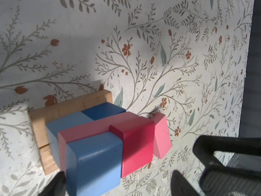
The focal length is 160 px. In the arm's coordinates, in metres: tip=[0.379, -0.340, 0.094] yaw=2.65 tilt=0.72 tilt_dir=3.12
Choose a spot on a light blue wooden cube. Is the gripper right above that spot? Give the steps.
Light blue wooden cube: pixel (97, 168)
Where the gripper would land: (114, 179)
Error right in the image ≈ -0.012 m
Error up in the image ≈ 0.012 m
Image right, in the arm's axes = (cos(yaw), sin(yaw)) = (cos(2.65), sin(2.65)) = (-0.882, 0.472)
Image up, in the arm's axes = (-sin(yaw), cos(yaw)) = (-0.472, -0.882)
Move = error right × image right + error up × image up = -0.012 × (-0.882, 0.472) + 0.012 × (-0.472, -0.882) = (0.005, -0.016) m
Goal = tip + move = (0.379, -0.340) + (0.005, -0.016) = (0.384, -0.356) m
Length of the move = √(0.005² + (-0.016)²) = 0.017 m
Lined up (within 0.02 m)? 0.017 < 0.02, so yes
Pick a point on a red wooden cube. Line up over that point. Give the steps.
Red wooden cube: pixel (135, 146)
Where the gripper would land: (114, 179)
Error right in the image ≈ 0.017 m
Error up in the image ≈ 0.015 m
Image right, in the arm's axes = (cos(yaw), sin(yaw)) = (cos(2.65), sin(2.65)) = (-0.882, 0.472)
Image up, in the arm's axes = (-sin(yaw), cos(yaw)) = (-0.472, -0.882)
Move = error right × image right + error up × image up = 0.017 × (-0.882, 0.472) + 0.015 × (-0.472, -0.882) = (-0.022, -0.005) m
Goal = tip + move = (0.379, -0.340) + (-0.022, -0.005) = (0.357, -0.345) m
Length of the move = √((-0.022)² + (-0.005)²) = 0.023 m
Lined up before moving (within 0.02 m)? 0.023 ≥ 0.02, so no
